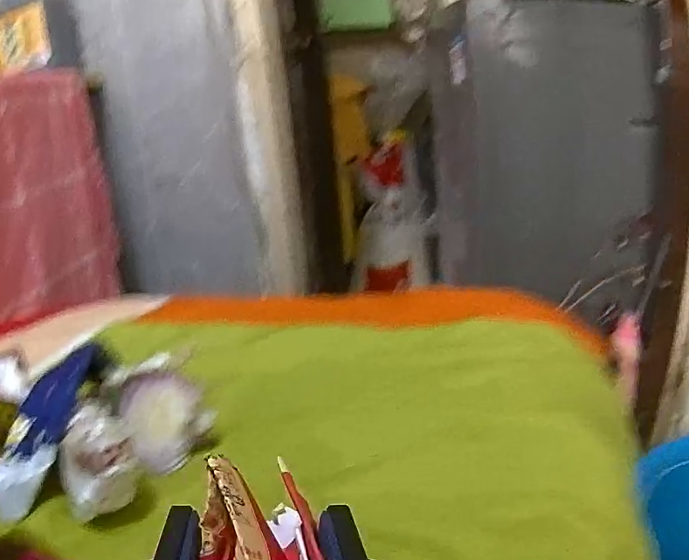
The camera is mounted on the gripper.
(1) Work out whether the surface at (359, 154) or the surface at (51, 495) is the more distant one.
(a) the surface at (359, 154)
(b) the surface at (51, 495)
Solution: a
(2) Could you work out the distance between the surface at (419, 141) and the surface at (359, 154)?
(a) 0.2 meters
(b) 0.1 meters
Solution: a
(3) Who's farther from the camera here, the surface at (376, 170) or the surface at (467, 530)?
(a) the surface at (376, 170)
(b) the surface at (467, 530)
Solution: a
(4) When you look at this picture and think about how far things are from the camera, which would you say is nearer, the surface at (423, 209) or the surface at (370, 332)?
(a) the surface at (423, 209)
(b) the surface at (370, 332)
Solution: b
(5) How far away from the viewer does the surface at (419, 141) sit?
(a) 17.5 meters
(b) 3.7 meters
(c) 8.0 meters
(d) 1.7 meters
Solution: d
(6) Give an estimate of the distance between the surface at (467, 530) and the surface at (376, 170).
(a) 1.5 meters
(b) 0.8 meters
(c) 0.4 meters
(d) 3.1 meters
Solution: a
